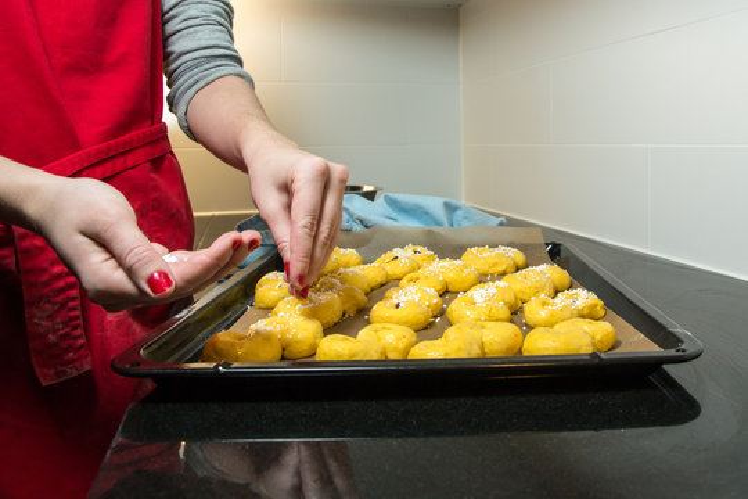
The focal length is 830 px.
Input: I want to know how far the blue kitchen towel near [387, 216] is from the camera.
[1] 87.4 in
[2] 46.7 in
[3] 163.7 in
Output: 2
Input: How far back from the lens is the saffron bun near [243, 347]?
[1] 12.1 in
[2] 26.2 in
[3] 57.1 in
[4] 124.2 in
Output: 2
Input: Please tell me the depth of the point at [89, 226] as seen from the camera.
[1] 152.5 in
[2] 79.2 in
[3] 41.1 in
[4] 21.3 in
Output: 4
